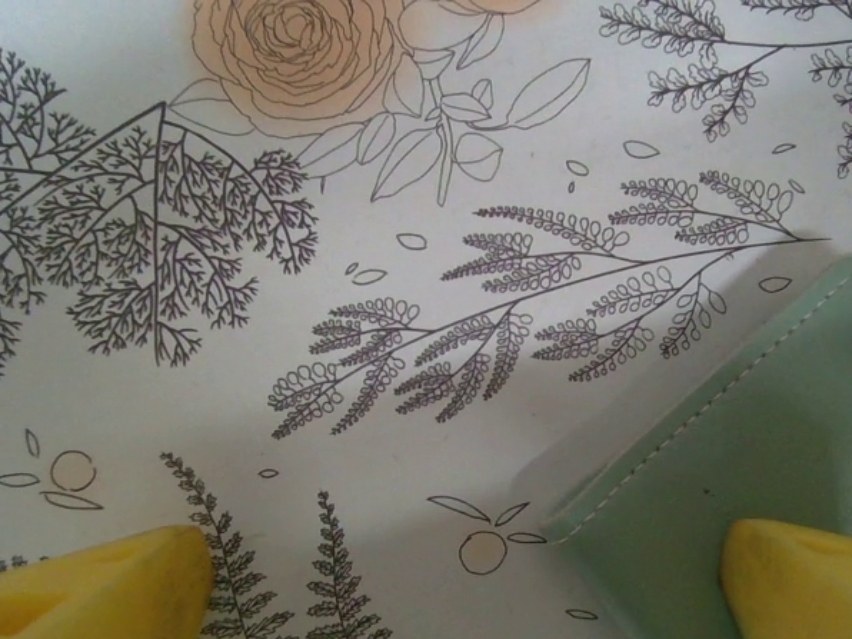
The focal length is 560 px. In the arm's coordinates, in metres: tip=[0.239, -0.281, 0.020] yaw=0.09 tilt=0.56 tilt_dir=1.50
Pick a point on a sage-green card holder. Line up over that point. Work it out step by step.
Sage-green card holder: pixel (795, 435)
Where the gripper would land: (469, 537)
Error right in the image ≈ 0.055 m
Error up in the image ≈ 0.018 m
Image right, in the arm's axes = (cos(yaw), sin(yaw)) = (cos(0.09), sin(0.09)) = (0.996, 0.090)
Image up, in the arm's axes = (-sin(yaw), cos(yaw)) = (-0.090, 0.996)
Move = error right × image right + error up × image up = 0.055 × (0.996, 0.090) + 0.018 × (-0.090, 0.996) = (0.053, 0.023) m
New position = tip + move = (0.239, -0.281) + (0.053, 0.023) = (0.292, -0.258) m
Length of the move = √(0.053² + 0.023²) = 0.058 m
Lined up already (within 0.02 m)? 0.058 ≥ 0.02, so no
